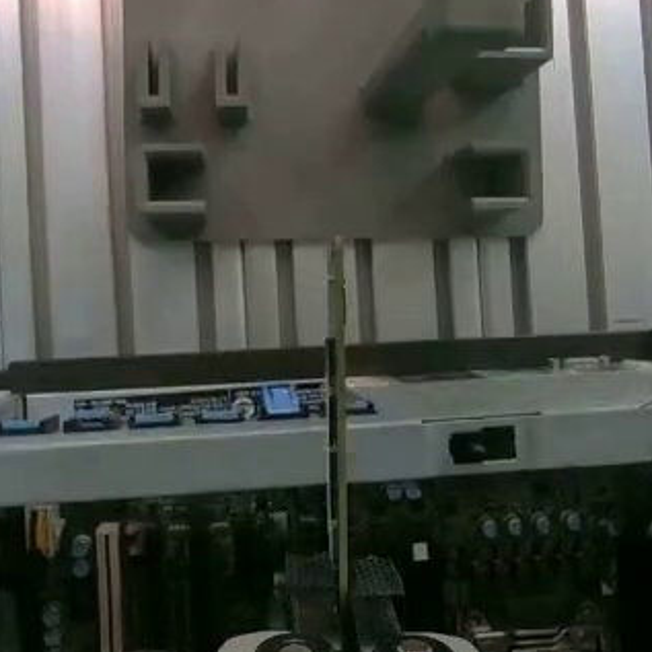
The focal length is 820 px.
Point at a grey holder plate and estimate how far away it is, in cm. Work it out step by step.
Position in the image: (338, 19)
Opposite edges: (126, 21), (550, 13)
Size in pixels = √((550 − 126)² + (21 − 13)²) = 424 px
True size ≈ 20.1 cm
Distance from the camera = focal length × true size ÷ size in pixels = 820 × 20.1 ÷ 424 = 38.9 cm
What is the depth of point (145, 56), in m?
0.375
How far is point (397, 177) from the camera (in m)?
0.405
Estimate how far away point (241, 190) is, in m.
0.399
